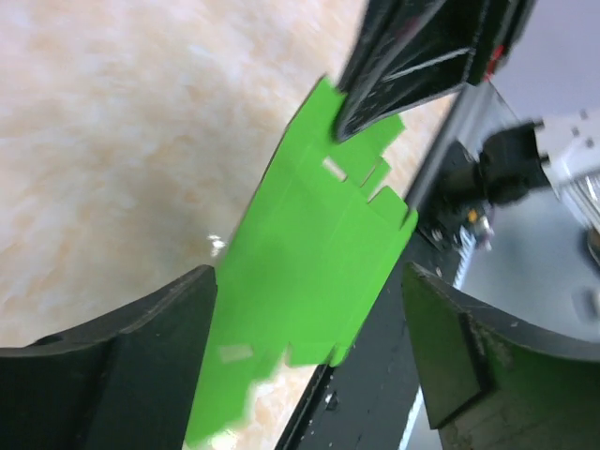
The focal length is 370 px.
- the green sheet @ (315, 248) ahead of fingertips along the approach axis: 5 centimeters
